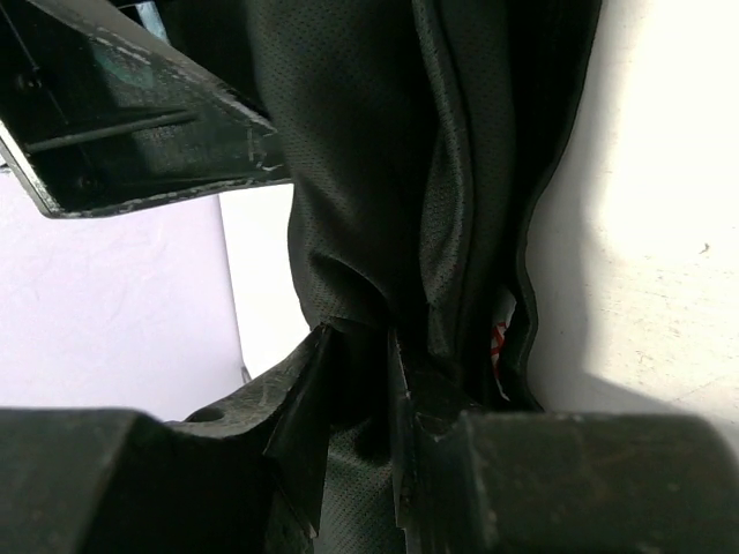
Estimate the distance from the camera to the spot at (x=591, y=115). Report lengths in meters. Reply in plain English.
0.089 m.

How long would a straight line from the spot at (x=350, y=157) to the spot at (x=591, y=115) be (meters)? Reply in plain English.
0.053 m or so.

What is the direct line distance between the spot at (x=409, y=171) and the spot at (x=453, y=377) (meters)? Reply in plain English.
About 0.053 m.

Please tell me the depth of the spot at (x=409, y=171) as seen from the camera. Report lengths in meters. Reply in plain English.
0.114 m from the camera.

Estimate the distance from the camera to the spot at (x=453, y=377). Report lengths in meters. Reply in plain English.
Estimated at 0.115 m.

